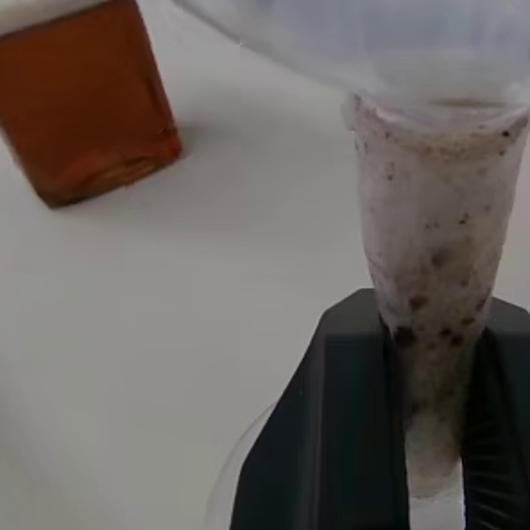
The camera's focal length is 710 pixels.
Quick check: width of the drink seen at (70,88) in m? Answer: 0.053 m, roughly.
